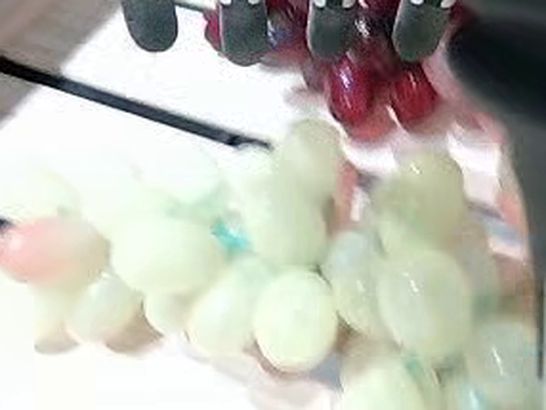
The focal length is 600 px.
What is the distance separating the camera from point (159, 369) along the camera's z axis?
0.185 m

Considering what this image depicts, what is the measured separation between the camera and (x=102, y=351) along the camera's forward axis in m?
0.190

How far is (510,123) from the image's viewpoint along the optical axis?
62mm

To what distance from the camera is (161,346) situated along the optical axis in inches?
7.44

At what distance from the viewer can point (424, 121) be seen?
233 millimetres

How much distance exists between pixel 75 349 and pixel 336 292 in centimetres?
8.7

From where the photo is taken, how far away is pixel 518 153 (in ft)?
0.215

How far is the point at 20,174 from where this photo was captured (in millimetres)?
237

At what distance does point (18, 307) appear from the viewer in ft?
0.662

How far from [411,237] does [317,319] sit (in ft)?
0.110

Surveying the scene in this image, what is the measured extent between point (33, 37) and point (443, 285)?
0.751 feet

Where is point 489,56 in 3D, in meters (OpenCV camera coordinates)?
(0.023, -0.016, 0.061)

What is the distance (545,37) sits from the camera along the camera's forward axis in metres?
0.055

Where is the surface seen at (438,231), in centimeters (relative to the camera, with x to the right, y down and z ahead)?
(4.4, 0.7, 15.9)

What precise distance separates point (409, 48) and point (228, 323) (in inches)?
3.58

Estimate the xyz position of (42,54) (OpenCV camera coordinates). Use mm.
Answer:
(-106, -70, 277)
